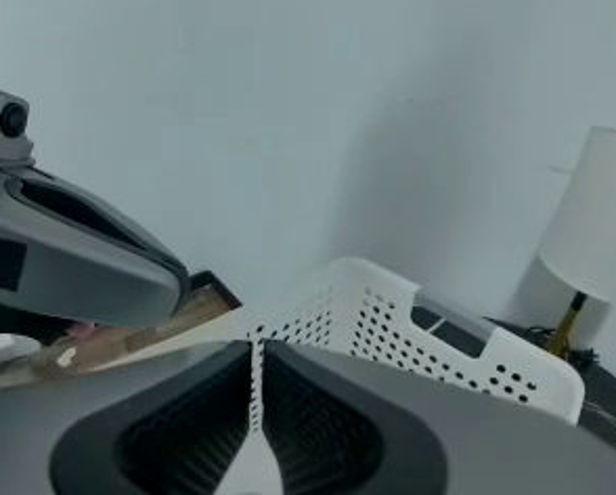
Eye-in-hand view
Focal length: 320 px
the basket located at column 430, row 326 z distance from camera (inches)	12.5
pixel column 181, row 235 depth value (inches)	59.0
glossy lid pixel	Can't see any glossy lid
